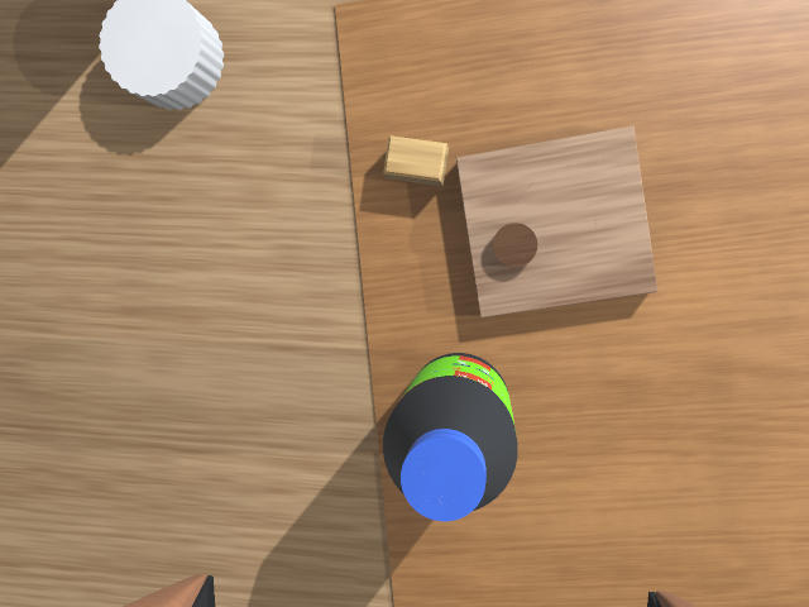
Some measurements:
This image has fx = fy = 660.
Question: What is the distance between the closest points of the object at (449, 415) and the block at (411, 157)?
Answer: 9.2 centimeters

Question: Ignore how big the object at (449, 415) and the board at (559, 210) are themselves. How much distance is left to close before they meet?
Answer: 2.2 centimeters

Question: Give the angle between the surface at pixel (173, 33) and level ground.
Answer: 0 deg

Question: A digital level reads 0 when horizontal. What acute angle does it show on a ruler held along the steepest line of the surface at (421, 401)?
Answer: 61 deg

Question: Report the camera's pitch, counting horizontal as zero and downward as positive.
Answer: 83 deg

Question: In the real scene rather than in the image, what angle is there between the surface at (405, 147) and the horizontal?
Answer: 1 deg

